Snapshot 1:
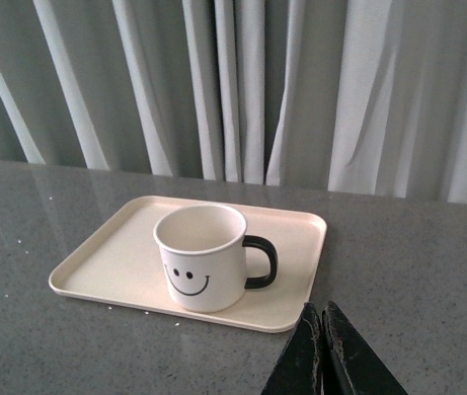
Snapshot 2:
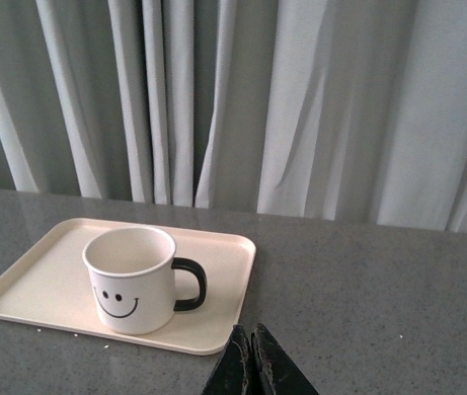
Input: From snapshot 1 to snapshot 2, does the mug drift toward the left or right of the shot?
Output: Left.
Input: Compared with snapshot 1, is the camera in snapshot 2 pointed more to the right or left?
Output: Right.
